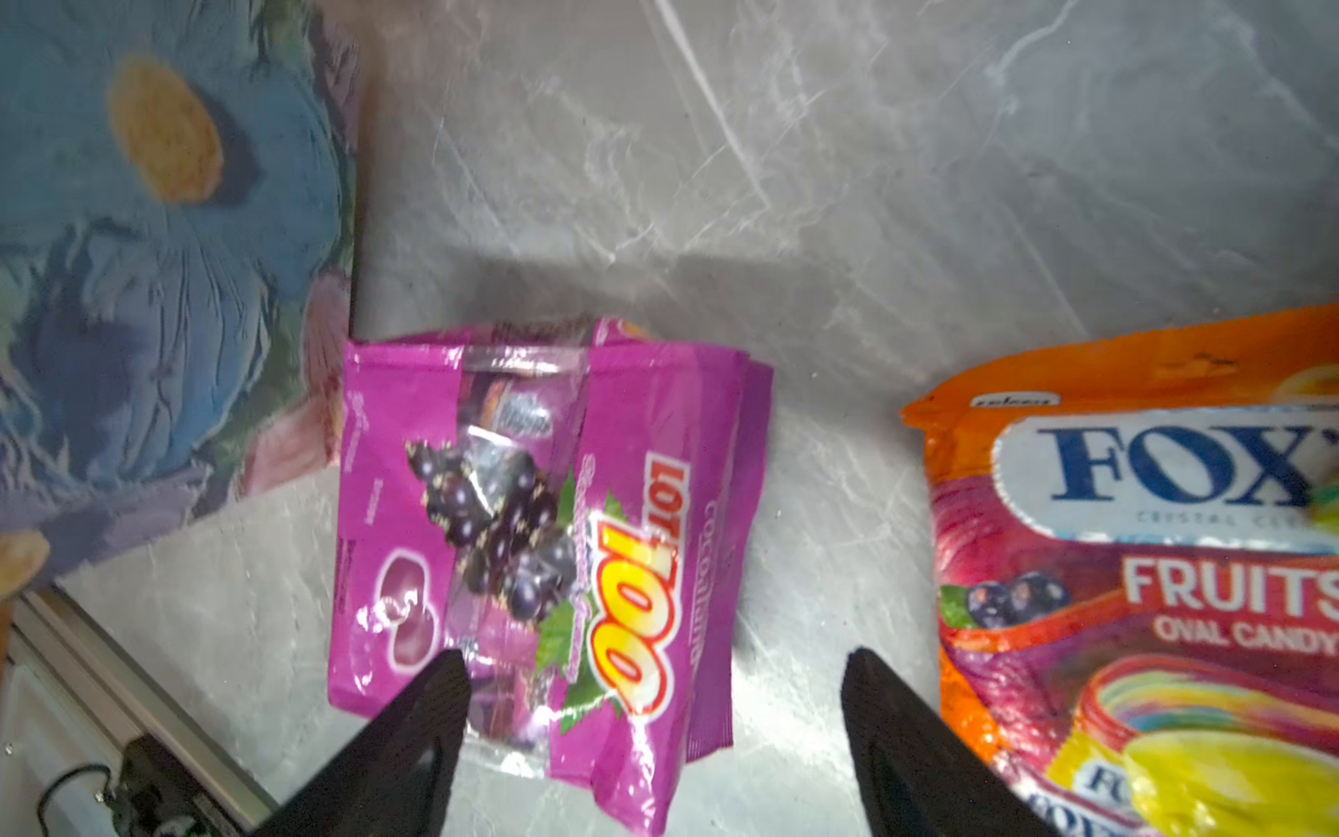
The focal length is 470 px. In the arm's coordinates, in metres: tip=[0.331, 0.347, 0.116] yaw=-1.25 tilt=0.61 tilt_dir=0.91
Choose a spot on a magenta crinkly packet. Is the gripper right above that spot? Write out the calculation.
Magenta crinkly packet: pixel (551, 480)
Where the gripper would land: (715, 599)
Error right in the picture ≈ -0.054 m
Error up in the picture ≈ 0.031 m
Picture right, in the arm's axes = (cos(yaw), sin(yaw)) = (cos(-1.25), sin(-1.25)) = (0.315, -0.949)
Picture up, in the arm's axes = (-sin(yaw), cos(yaw)) = (0.949, 0.315)
Move = error right × picture right + error up × picture up = -0.054 × (0.315, -0.949) + 0.031 × (0.949, 0.315) = (0.012, 0.061) m
Goal = tip + move = (0.331, 0.347) + (0.012, 0.061) = (0.343, 0.408) m
Distance to move = √(0.012² + 0.061²) = 0.062 m
Lined up (within 0.02 m)? 0.062 ≥ 0.02, so no
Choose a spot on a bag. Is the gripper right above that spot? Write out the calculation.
Bag: pixel (1137, 565)
Where the gripper would land: (715, 599)
Error right in the picture ≈ 0.108 m
Error up in the picture ≈ 0.015 m
Picture right, in the arm's axes = (cos(yaw), sin(yaw)) = (cos(-1.25), sin(-1.25)) = (0.315, -0.949)
Picture up, in the arm's axes = (-sin(yaw), cos(yaw)) = (0.949, 0.315)
Move = error right × picture right + error up × picture up = 0.108 × (0.315, -0.949) + 0.015 × (0.949, 0.315) = (0.048, -0.098) m
Goal = tip + move = (0.331, 0.347) + (0.048, -0.098) = (0.379, 0.249) m
Distance to move = √(0.048² + (-0.098)²) = 0.109 m
Lined up (within 0.02 m)? 0.109 ≥ 0.02, so no
